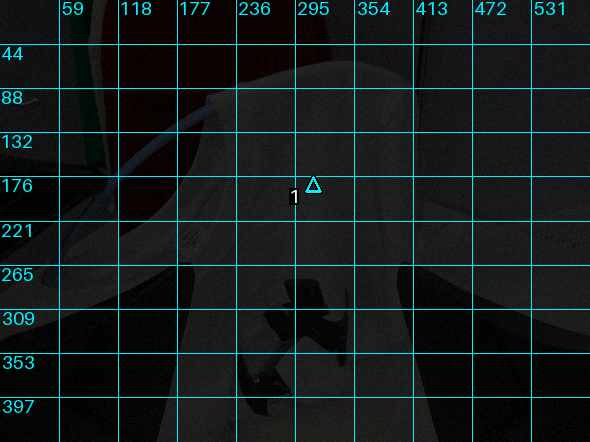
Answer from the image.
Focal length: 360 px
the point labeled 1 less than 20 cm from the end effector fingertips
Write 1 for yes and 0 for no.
1
